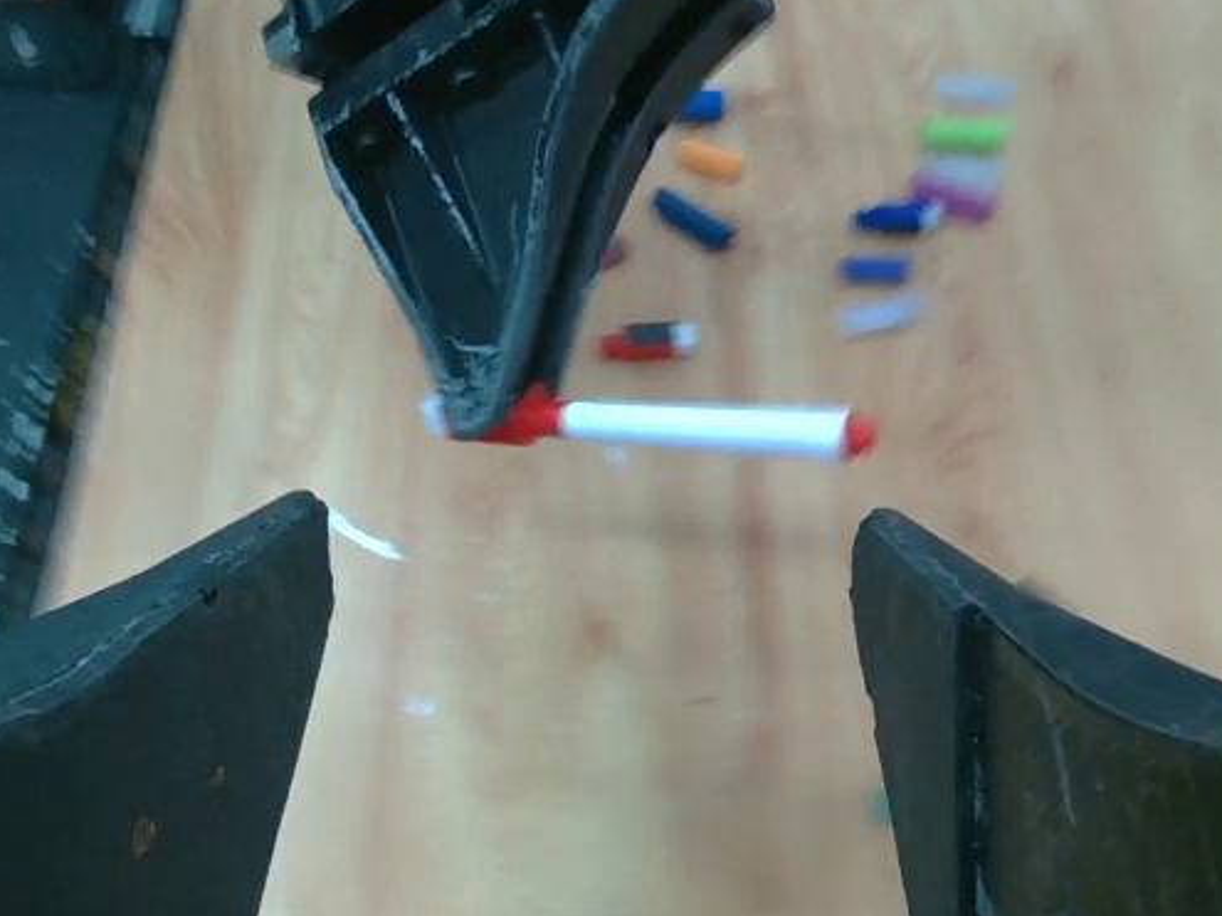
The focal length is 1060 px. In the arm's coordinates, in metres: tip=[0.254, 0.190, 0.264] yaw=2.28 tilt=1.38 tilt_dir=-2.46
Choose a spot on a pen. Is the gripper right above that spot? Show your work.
Pen: pixel (694, 425)
Spot straight below the gripper: (526, 800)
Gap right in the picture ≈ 0.025 m
Gap up in the picture ≈ 0.044 m
Picture right, in the arm's axes = (cos(yaw), sin(yaw)) = (cos(2.28), sin(2.28)) = (-0.651, 0.759)
Picture up, in the arm's axes = (-sin(yaw), cos(yaw)) = (-0.759, -0.651)
Move = gap right * picture right + gap up * picture up = 0.025 * (-0.651, 0.759) + 0.044 * (-0.759, -0.651) = (-0.050, -0.010) m
New position = tip + move = (0.254, 0.190) + (-0.050, -0.010) = (0.204, 0.180) m
Distance to move = sqrt((-0.050)^2 + (-0.010)^2) = 0.051 m
Lined up (within 0.02 m)? 0.051 >= 0.02, so no
